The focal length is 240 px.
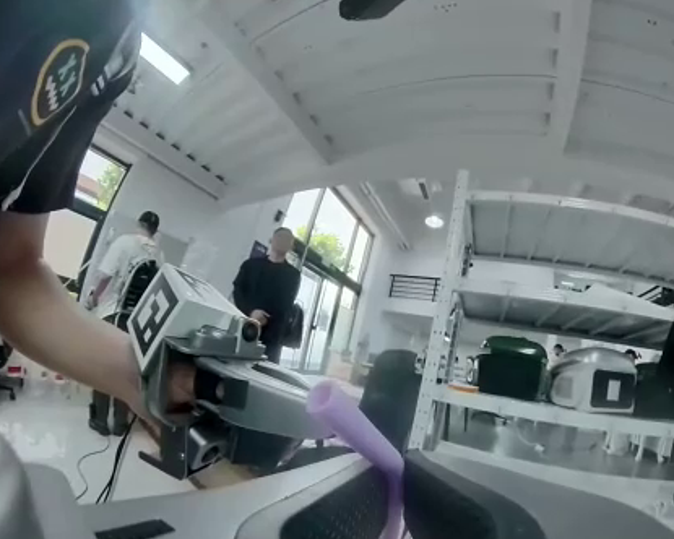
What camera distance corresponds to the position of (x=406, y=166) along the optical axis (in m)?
1.93

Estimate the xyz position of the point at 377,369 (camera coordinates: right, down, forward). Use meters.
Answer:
(0.237, 0.622, 1.438)

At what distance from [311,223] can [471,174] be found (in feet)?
12.46

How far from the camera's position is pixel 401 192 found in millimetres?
5442

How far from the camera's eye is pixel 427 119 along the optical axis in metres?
1.74

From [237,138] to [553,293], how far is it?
117.58 inches

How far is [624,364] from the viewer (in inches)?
18.13

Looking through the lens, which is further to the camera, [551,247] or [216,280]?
[216,280]

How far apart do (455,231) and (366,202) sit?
16.819 feet

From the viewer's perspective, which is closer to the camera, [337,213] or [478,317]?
[478,317]

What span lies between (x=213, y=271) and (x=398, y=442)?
10.652 ft

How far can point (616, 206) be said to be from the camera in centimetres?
59.9

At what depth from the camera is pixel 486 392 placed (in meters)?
0.75

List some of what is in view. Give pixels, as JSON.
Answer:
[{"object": "purple bent straw", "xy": [392, 492]}]

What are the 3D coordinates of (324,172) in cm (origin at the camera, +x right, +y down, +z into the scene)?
(-14.6, -92.6, 242.8)

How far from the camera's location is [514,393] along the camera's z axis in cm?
69.1

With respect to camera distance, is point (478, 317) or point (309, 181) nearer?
point (478, 317)

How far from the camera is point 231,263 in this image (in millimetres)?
3663
